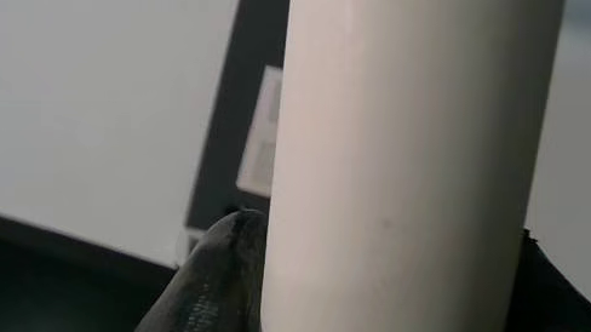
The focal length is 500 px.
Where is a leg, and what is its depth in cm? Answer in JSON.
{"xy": [420, 135], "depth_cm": 5.7}
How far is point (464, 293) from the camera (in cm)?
5.9
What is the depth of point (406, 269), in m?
0.058
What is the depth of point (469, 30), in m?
0.056
